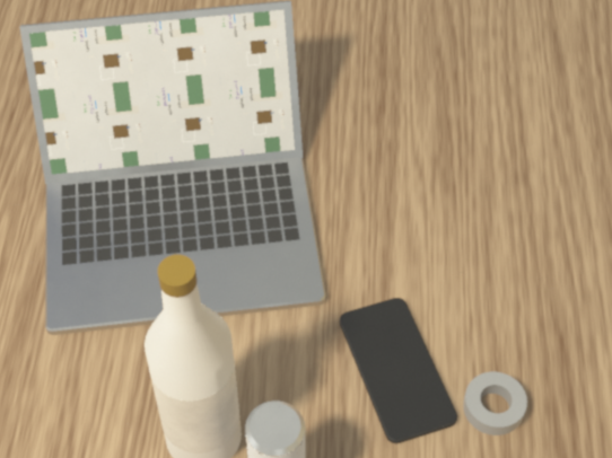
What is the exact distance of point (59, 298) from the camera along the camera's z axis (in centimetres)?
122.1

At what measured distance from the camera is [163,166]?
1321 millimetres

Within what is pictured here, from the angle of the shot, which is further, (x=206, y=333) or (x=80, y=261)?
(x=80, y=261)

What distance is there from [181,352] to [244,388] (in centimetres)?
23.2

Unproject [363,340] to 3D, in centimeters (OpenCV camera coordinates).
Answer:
(6.0, 11.7, 119.6)

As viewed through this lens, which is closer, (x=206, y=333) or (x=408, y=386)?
(x=206, y=333)

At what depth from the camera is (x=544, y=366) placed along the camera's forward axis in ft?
3.899

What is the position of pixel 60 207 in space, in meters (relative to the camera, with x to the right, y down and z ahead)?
(-0.280, -0.025, 1.292)

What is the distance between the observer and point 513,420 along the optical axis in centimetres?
113.2

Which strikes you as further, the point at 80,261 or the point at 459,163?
the point at 459,163

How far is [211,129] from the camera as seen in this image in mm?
1310

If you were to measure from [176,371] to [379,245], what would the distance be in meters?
0.381

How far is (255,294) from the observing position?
1.224 meters

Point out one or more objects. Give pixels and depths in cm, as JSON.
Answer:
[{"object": "laptop", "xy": [171, 163], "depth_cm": 132.0}, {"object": "can", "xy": [276, 445], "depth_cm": 99.1}, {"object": "bottle", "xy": [192, 371], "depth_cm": 96.4}]

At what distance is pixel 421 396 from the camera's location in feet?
3.801

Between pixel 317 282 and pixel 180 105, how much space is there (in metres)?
0.261

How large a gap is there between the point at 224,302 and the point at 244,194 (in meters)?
0.147

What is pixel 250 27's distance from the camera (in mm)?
1271
